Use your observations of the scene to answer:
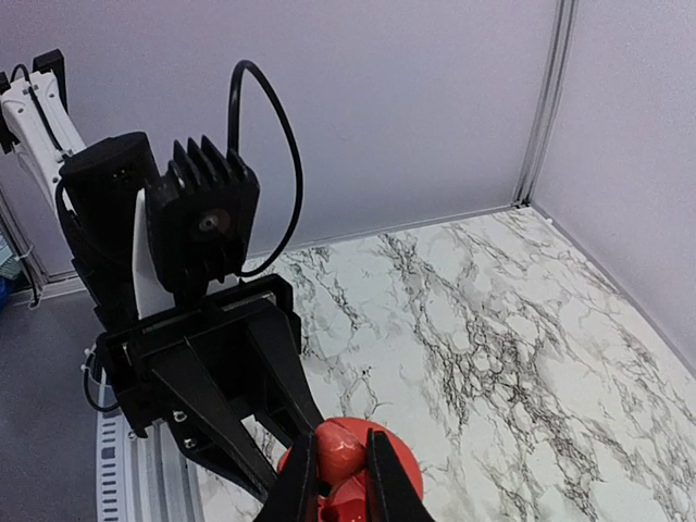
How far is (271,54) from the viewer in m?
0.470

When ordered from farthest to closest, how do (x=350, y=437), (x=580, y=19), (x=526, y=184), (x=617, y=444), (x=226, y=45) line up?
(x=526, y=184) > (x=580, y=19) > (x=226, y=45) > (x=617, y=444) > (x=350, y=437)

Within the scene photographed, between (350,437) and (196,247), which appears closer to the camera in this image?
(350,437)

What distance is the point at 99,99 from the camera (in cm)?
42.1

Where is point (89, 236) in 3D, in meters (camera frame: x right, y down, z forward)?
(-0.146, -0.013, 0.187)

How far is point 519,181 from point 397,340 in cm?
53.4

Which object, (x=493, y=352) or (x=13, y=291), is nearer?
(x=493, y=352)

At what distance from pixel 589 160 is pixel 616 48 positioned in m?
0.225

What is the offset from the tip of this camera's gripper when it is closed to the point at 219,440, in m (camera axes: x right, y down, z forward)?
(-0.046, 0.016, 0.030)

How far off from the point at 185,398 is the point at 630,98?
73.1 cm

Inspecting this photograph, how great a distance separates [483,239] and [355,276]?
10.07 inches

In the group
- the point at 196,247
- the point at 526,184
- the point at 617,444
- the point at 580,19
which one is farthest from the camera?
the point at 526,184

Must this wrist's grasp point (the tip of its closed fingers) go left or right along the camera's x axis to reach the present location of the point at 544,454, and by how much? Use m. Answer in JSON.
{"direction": "right", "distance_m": 0.235}

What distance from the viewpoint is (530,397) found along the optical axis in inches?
15.94

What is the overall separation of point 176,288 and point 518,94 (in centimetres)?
73.4

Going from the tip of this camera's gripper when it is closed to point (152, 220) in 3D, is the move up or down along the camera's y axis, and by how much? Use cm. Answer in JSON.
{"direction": "up", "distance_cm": 6.4}

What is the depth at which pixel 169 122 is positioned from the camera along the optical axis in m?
0.480

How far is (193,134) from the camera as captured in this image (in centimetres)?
50.4

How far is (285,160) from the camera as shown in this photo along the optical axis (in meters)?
0.577

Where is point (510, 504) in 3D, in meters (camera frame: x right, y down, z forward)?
(0.180, 0.257, 0.307)

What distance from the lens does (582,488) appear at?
305 mm

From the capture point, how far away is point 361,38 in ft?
1.617

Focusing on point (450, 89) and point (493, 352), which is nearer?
point (493, 352)

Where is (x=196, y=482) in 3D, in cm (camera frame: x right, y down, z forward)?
(-15.0, 23.6, 32.9)

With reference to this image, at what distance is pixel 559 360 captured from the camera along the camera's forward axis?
44.4cm

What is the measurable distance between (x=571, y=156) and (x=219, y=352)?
2.469 feet

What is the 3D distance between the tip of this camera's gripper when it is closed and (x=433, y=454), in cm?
32.6
